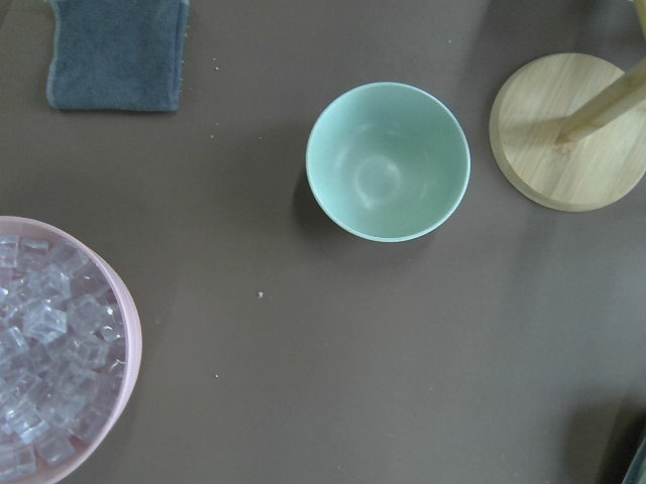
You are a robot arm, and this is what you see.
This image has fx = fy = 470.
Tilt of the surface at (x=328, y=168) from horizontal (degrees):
59
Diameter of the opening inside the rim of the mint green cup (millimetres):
124
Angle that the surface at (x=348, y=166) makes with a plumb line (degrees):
65
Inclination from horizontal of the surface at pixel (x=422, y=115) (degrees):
56
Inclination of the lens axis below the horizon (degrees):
83
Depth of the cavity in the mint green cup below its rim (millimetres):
48
